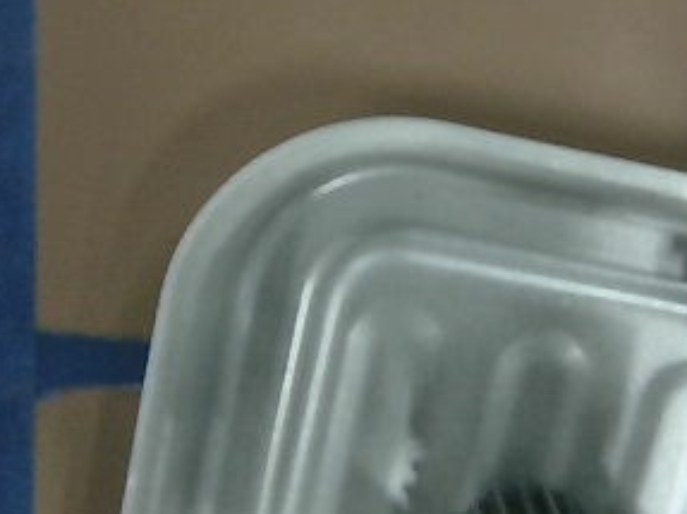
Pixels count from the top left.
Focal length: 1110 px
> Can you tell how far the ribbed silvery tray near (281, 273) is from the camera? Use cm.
14.3 cm
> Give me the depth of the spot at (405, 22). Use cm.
13.9 cm
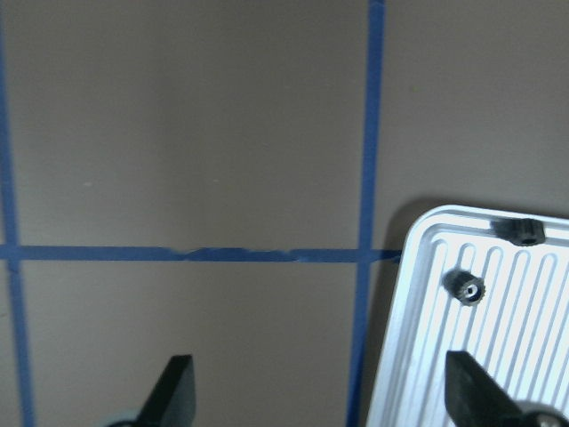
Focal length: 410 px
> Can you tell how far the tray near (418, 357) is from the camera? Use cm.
30.2 cm
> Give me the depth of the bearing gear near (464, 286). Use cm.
28.2 cm
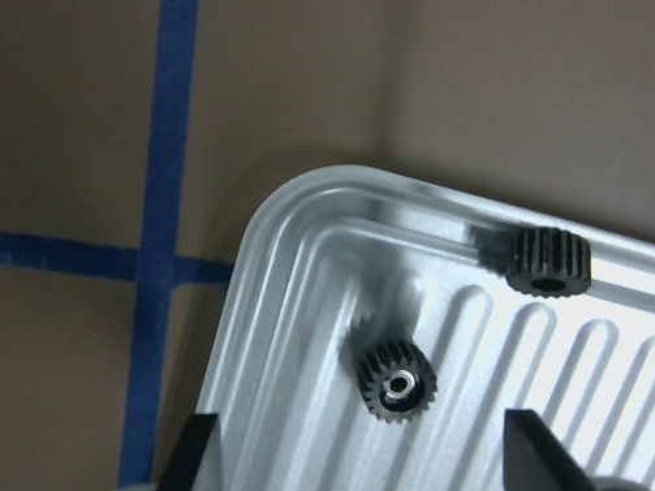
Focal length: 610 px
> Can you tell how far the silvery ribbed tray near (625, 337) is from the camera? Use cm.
18.6 cm
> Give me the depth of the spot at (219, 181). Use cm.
16.7 cm
